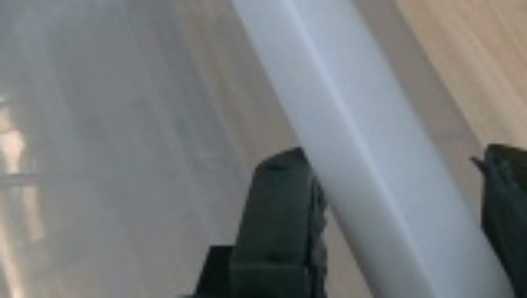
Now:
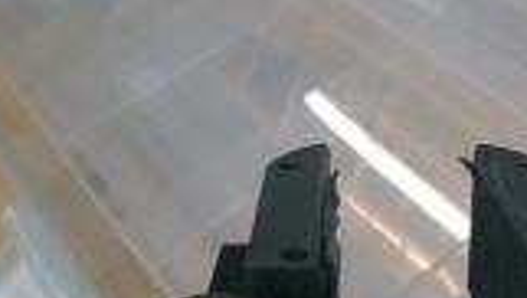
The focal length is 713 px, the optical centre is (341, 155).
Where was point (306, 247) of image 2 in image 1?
on the gripper
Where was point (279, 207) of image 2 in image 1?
on the gripper
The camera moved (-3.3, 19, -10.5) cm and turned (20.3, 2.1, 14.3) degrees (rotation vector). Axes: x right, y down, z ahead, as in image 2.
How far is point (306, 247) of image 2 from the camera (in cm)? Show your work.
In image 1: it moves with the camera, so can't triangulate
Depth by eye ≈ 7.9 cm
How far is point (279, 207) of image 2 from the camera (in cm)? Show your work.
In image 1: it moves with the camera, so can't triangulate
Depth by eye ≈ 8.9 cm
